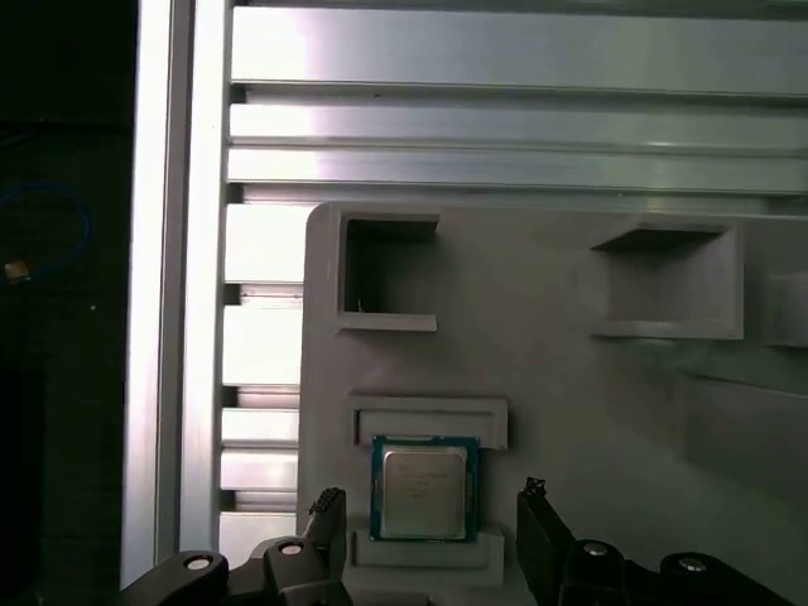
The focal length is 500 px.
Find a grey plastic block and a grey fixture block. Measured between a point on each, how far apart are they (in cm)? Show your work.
Grey plastic block: at (376, 415), depth ≈ 17.9 cm
Grey fixture block: at (787, 297), depth ≈ 18.3 cm
Offset across the image ≈ 15.7 cm
Depth offset = 18.3 − 17.9 = 0.4 cm
Straight-line distance = √(offset across the image² + depth offset²) = √(15.7² + 0.4²) = 15.7 cm
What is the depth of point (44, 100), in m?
1.071
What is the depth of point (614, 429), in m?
0.189
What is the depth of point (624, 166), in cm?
20.0
